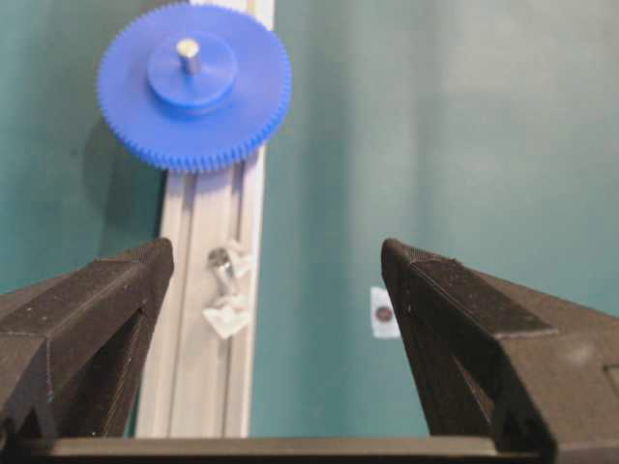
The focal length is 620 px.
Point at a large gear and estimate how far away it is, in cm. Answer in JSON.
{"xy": [188, 120], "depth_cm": 36.7}
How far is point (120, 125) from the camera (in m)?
0.368
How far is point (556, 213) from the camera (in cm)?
40.6
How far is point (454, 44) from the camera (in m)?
0.452
